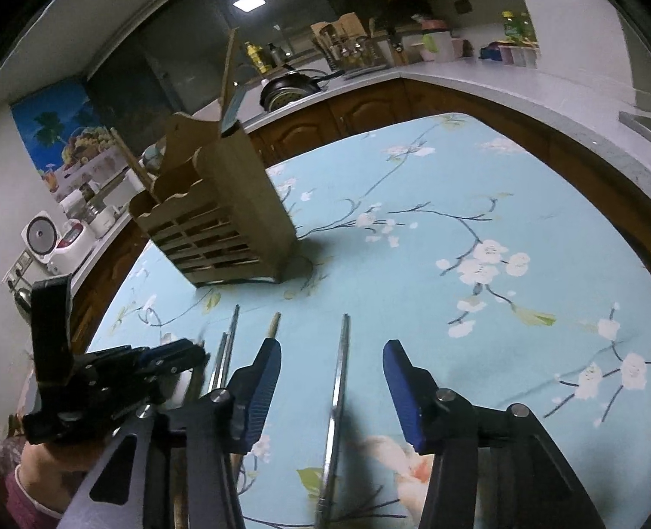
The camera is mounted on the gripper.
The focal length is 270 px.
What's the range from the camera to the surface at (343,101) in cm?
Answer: 94.8 centimetres
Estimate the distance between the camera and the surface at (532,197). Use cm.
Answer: 17.6 centimetres
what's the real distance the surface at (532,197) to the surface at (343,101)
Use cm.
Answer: 99.4 centimetres
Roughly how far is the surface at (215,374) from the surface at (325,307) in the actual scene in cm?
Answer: 10.3 centimetres
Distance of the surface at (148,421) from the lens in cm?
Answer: 5.4 centimetres
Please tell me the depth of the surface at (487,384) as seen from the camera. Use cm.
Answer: 10.5 centimetres
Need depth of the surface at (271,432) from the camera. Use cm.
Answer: 13.2 centimetres
